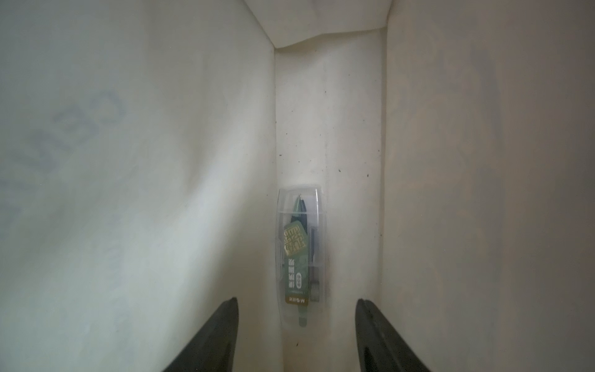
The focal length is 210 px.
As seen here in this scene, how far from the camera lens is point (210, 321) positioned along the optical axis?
7.7 cm

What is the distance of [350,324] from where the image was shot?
0.23 meters

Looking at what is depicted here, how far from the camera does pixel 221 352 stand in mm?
76
